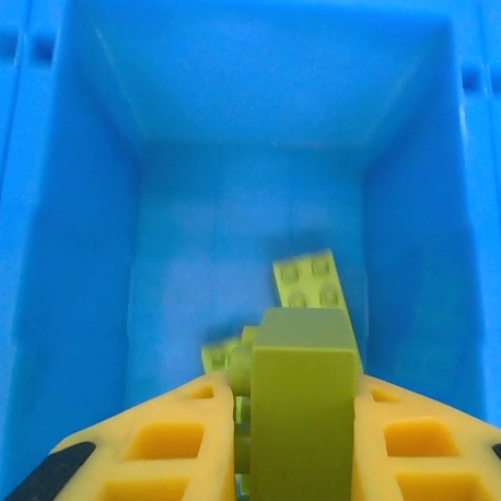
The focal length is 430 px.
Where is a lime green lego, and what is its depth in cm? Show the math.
Pixel: (306, 369)
Opposite edges: (252, 404), (352, 404)
Size in pixels = 352 − 252 = 100 px
Real size ≈ 1.7 cm
Distance = focal length × real size / size in pixels = 430 × 1.7 / 100 = 7.3 cm
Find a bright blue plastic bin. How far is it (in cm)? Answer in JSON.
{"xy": [213, 128], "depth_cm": 22.7}
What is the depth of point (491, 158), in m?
0.139
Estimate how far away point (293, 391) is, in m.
0.070
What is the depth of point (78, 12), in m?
0.144
